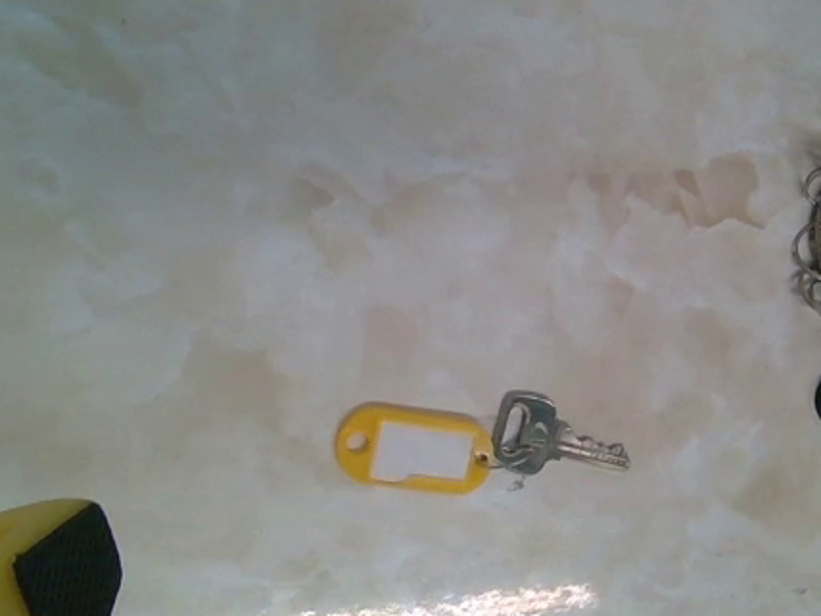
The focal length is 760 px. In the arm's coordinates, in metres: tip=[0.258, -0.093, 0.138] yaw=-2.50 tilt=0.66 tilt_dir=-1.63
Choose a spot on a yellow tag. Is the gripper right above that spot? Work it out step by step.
Yellow tag: at (417, 450)
Spot straight below the gripper: (275, 408)
Error right in the picture ≈ 0.041 m
Error up in the picture ≈ -0.014 m
Picture right, in the arm's axes = (cos(yaw), sin(yaw)) = (cos(-2.50), sin(-2.50)) = (-0.801, -0.598)
Picture up, in the arm's axes = (-sin(yaw), cos(yaw)) = (0.598, -0.801)
Move = error right · picture right + error up · picture up = 0.041 · (-0.801, -0.598) + (-0.014) · (0.598, -0.801) = (-0.041, -0.013) m
Target = tip + move = (0.258, -0.093) + (-0.041, -0.013) = (0.217, -0.106) m
Length of the move = √((-0.041)² + (-0.013)²) = 0.043 m
Lined up (within 0.02 m)? 0.043 ≥ 0.02, so no
